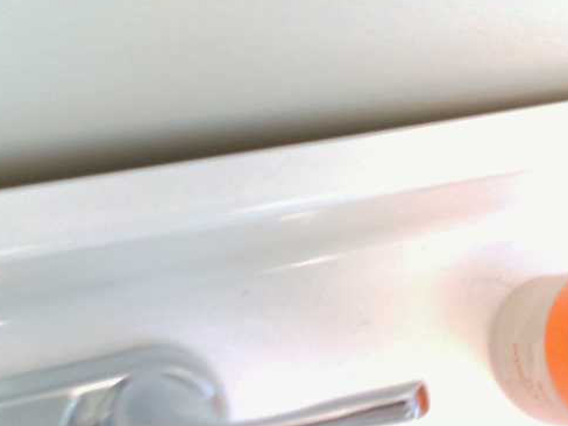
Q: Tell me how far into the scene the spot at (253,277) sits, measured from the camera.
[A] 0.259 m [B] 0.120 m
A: [A] 0.259 m
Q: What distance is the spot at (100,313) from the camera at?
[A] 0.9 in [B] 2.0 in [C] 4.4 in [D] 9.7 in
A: [D] 9.7 in
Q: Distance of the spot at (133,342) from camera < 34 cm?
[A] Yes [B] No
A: [A] Yes
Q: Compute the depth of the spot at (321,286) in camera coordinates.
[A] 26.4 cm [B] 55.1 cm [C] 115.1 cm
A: [A] 26.4 cm
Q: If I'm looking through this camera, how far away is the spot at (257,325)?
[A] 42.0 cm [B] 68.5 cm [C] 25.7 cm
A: [C] 25.7 cm
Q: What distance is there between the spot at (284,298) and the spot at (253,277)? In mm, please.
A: 14 mm
